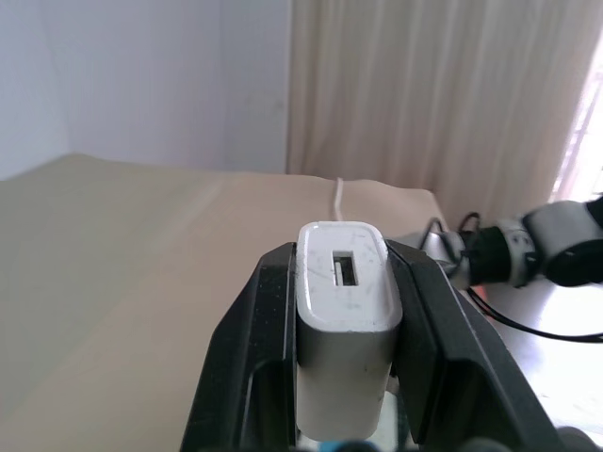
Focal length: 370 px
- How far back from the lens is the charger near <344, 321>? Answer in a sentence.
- In camera coordinates, the charger near <344, 321> has a depth of 7.1 centimeters.
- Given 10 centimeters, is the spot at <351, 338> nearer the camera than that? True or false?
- true
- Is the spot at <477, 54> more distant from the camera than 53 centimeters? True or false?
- true
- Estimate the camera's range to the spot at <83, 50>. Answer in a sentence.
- From the viewpoint of this photo, the spot at <83, 50> is 84.3 centimeters away.
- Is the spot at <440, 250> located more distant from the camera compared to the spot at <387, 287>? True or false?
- true
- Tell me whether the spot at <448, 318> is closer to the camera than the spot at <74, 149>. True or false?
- true
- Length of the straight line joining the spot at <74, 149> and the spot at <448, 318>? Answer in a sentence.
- The actual distance between the spot at <74, 149> and the spot at <448, 318> is close to 98.9 centimeters.
